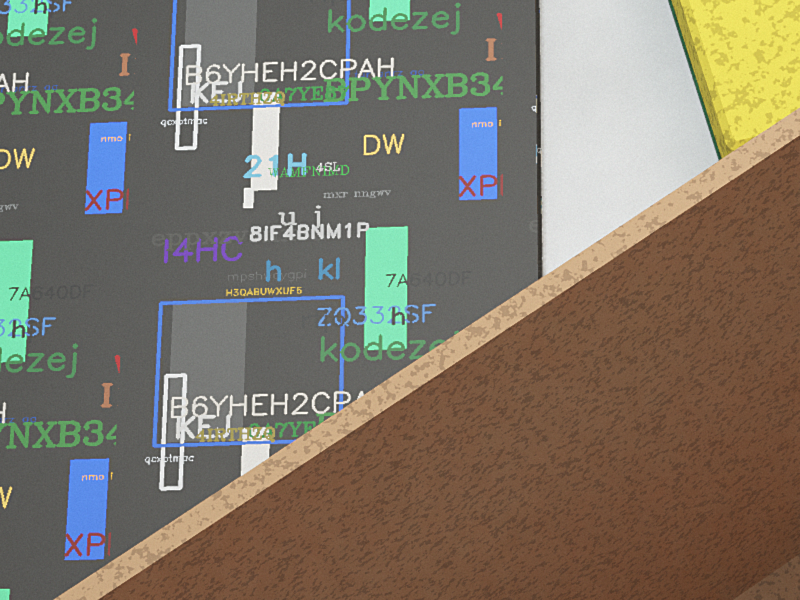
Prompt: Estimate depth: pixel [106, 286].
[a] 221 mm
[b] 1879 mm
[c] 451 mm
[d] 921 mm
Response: d

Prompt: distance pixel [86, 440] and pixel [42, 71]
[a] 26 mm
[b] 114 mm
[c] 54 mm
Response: b

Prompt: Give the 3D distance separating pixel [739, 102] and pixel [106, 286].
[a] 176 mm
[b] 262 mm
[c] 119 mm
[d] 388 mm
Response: a

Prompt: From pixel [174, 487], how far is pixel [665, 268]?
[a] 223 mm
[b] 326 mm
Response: a

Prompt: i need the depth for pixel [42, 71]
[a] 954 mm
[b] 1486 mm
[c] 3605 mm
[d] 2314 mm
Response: a

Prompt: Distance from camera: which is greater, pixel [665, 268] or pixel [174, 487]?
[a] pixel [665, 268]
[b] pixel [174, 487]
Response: b

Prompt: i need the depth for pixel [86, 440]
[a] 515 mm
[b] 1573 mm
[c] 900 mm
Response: c

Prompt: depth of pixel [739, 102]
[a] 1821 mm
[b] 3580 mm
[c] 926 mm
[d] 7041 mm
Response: c

